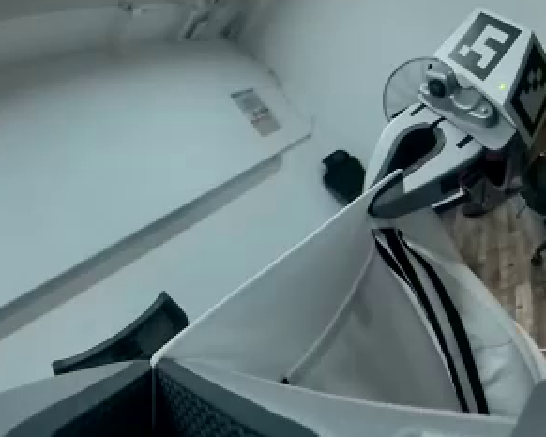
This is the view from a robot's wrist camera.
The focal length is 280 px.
Input: How far is the spot at (184, 182) from where the picture was taken? Tell me briefly.
Output: Estimated at 2.08 meters.
Input: The spot at (361, 66) is it farther from camera than the spot at (115, 55)? Return a boolean.
Output: true
Input: Depth estimate for the spot at (378, 124), please. Answer in a sentence.
Output: Its depth is about 3.14 meters.
Input: Estimate the camera's range to the spot at (235, 160). Answer in a sentence.
Output: It's about 2.51 meters away.
